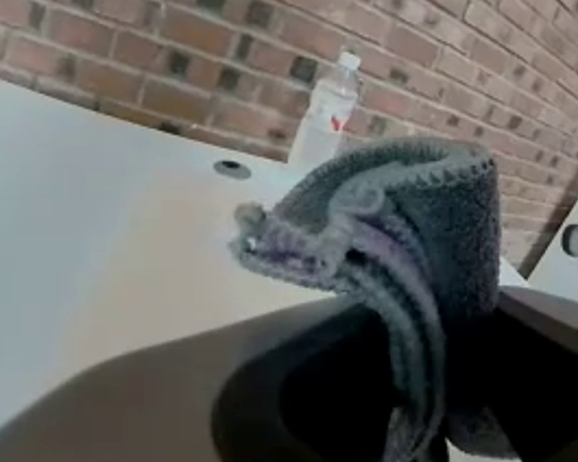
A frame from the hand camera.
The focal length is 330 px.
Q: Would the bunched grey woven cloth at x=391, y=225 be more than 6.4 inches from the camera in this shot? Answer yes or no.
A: no
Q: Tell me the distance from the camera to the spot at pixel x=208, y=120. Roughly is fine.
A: 23 inches
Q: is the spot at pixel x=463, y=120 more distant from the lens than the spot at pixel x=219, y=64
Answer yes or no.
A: yes
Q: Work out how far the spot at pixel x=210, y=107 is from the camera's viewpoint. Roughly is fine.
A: 22 inches
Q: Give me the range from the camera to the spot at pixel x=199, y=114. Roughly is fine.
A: 23 inches
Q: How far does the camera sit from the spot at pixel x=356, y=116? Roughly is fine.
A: 24 inches
